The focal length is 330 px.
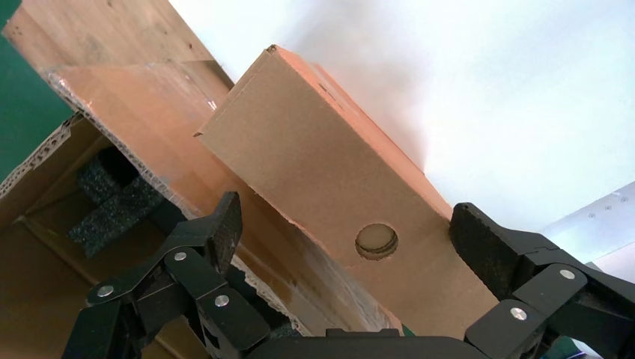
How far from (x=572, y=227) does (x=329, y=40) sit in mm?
792

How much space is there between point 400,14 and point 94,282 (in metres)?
0.45

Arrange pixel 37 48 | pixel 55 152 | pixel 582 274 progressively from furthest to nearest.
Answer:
pixel 37 48 > pixel 55 152 > pixel 582 274

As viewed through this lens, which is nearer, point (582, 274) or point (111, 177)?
point (582, 274)

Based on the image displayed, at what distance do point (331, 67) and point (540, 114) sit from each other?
23.8 centimetres

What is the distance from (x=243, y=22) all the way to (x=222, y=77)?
0.06 m

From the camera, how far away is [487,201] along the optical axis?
1.346 feet

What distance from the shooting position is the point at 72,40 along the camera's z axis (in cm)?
74.7

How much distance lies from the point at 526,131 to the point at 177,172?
36.8 centimetres

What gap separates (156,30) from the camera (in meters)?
0.73

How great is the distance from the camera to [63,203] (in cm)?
38.2

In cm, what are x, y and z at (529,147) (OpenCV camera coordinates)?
(24.6, -4.2, 37.7)

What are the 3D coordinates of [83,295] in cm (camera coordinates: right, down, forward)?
(-26.9, 12.8, 37.0)

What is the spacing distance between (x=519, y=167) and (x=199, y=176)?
362 millimetres

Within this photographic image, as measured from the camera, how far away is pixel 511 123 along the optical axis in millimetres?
367

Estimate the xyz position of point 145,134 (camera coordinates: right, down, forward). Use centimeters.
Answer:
(-10.7, -3.0, 20.0)

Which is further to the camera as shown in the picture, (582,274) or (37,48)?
(37,48)

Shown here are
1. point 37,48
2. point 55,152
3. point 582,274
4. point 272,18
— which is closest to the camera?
point 582,274

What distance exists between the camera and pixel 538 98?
353mm

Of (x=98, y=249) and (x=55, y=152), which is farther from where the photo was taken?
(x=98, y=249)

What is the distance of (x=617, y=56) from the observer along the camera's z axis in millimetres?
332

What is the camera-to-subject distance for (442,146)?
384 millimetres

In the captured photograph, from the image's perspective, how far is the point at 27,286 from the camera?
1.087 ft
